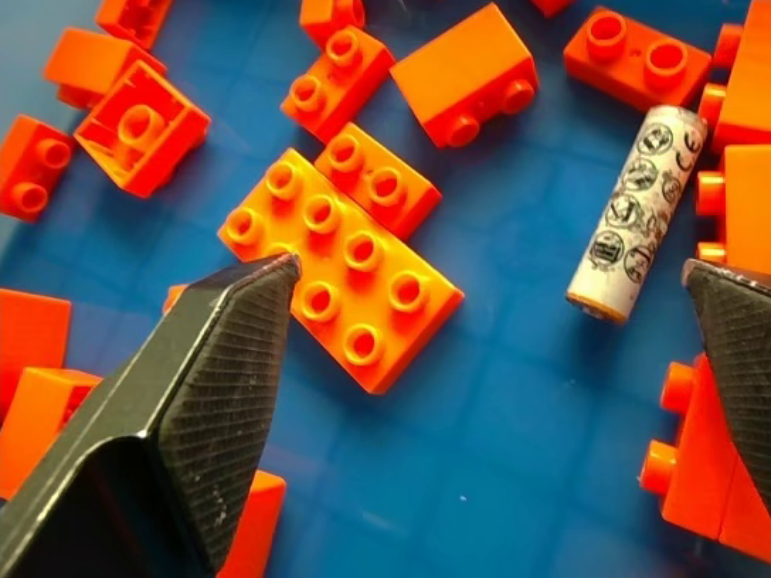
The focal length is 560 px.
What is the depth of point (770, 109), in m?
0.12
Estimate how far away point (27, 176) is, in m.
0.18
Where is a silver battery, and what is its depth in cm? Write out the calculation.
Pixel: (638, 211)
Edge pixels: (593, 313), (684, 110)
Apparent span = √((684 - 593)² + (313 - 110)²) = 222 px
Actual span ≈ 5.0 cm
Distance = focal length × actual span / apparent span = 560 × 5.0 / 222 = 12.6 cm
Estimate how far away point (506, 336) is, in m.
0.13
